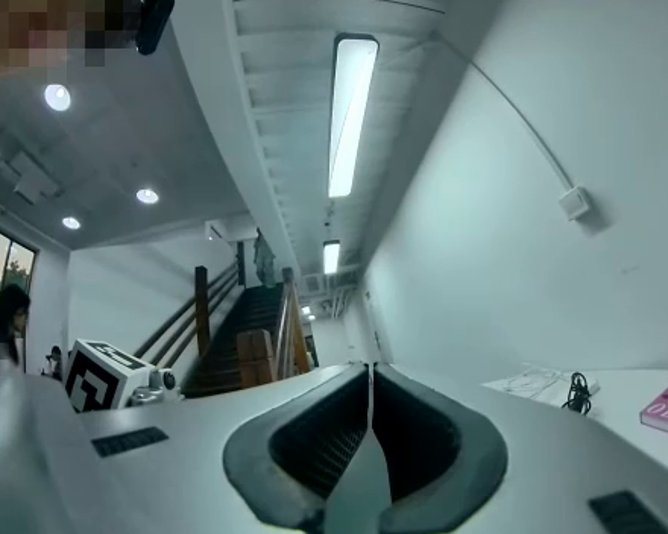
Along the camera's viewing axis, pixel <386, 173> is 2.08 m out.
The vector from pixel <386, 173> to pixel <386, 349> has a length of 2.50 m.
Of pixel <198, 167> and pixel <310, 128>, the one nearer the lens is pixel <310, 128>.
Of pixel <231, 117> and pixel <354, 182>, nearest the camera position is pixel <231, 117>.
